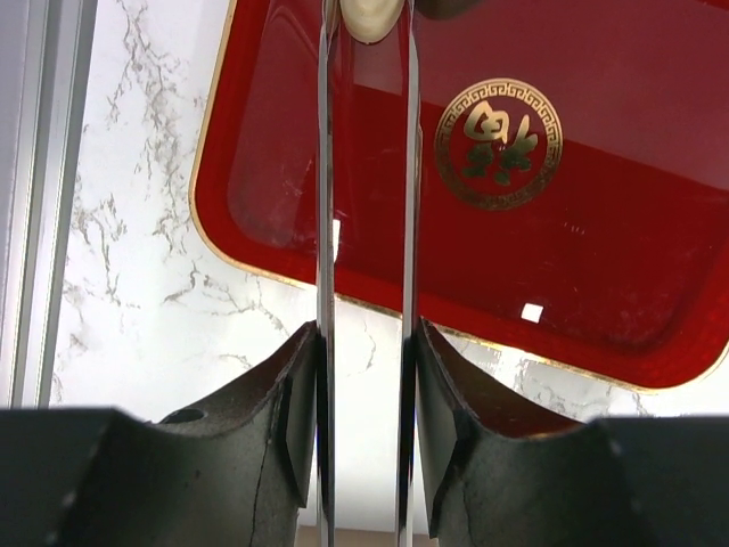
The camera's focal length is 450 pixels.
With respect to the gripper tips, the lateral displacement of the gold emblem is 5.7 cm to the right.
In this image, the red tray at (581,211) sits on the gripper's right.
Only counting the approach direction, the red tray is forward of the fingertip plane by 6.6 cm.
